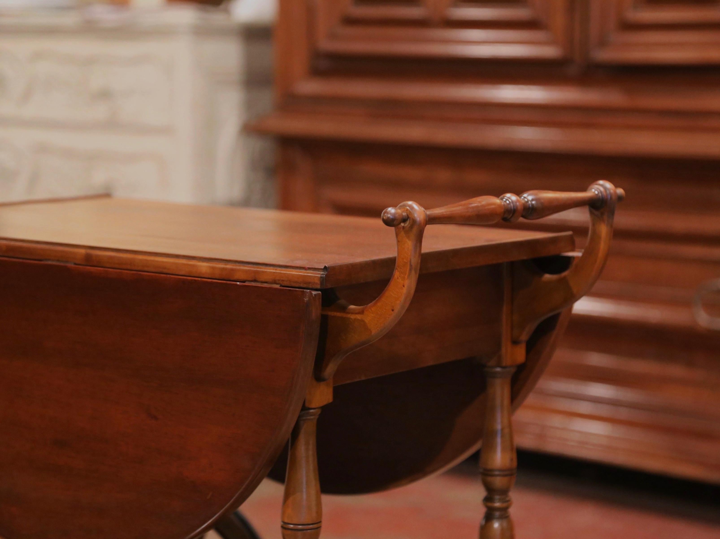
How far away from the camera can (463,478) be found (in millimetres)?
5163

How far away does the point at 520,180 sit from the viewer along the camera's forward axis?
4.75 meters

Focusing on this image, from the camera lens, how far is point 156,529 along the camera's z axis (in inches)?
91.7

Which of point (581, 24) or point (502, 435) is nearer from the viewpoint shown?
point (502, 435)

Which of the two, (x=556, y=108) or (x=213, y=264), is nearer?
(x=213, y=264)

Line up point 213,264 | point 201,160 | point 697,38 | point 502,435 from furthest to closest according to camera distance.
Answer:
point 201,160 > point 697,38 > point 502,435 > point 213,264

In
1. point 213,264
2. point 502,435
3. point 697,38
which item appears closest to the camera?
point 213,264

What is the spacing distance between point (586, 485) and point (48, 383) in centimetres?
276

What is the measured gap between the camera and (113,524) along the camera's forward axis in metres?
2.40

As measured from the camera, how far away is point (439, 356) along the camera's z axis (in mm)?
2515

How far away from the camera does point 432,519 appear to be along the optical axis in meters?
4.61

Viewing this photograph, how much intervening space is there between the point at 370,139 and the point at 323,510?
3.04 ft

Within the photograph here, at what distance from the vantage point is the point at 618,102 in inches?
176

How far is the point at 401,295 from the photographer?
208 cm

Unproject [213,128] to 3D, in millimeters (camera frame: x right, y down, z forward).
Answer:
(-413, -395, 5550)

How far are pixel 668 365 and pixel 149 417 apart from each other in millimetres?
2446

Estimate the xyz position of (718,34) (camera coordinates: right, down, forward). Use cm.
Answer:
(77, -51, 424)

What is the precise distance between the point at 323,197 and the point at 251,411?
10.2ft

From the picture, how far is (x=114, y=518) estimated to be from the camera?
2.40 meters

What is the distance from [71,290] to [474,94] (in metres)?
2.45

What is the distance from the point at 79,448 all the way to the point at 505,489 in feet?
2.01

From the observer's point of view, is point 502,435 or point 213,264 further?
point 502,435

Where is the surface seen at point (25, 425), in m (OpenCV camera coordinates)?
(-0.43, 0.20, 2.54)
